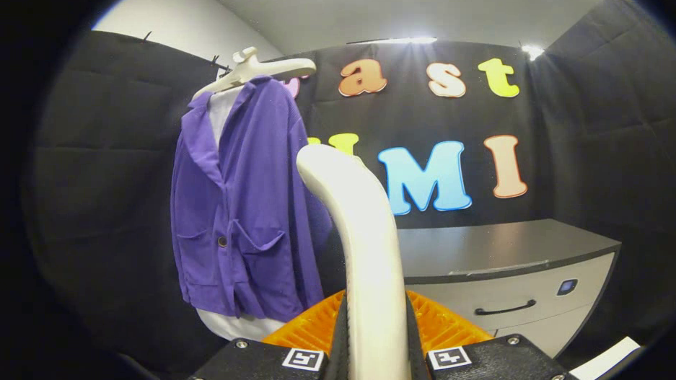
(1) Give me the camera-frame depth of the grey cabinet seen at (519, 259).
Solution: 28.4 cm
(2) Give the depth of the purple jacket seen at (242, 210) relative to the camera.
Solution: 42.5 cm
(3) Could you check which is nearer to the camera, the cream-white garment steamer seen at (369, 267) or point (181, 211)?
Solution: the cream-white garment steamer seen at (369, 267)
